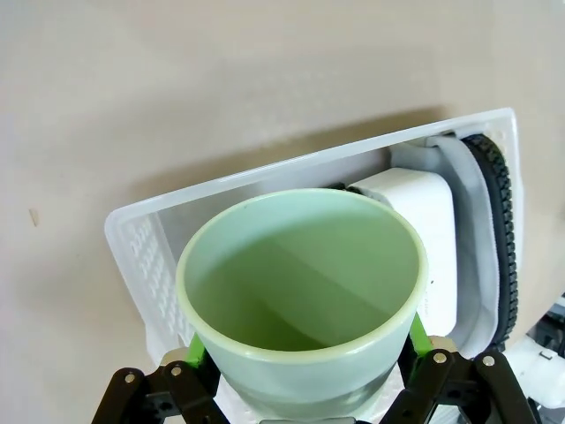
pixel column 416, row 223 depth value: 0.19 m
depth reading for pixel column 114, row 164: 0.19 m
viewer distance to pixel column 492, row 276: 0.19 m
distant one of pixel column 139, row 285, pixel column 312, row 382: pixel column 139, row 285
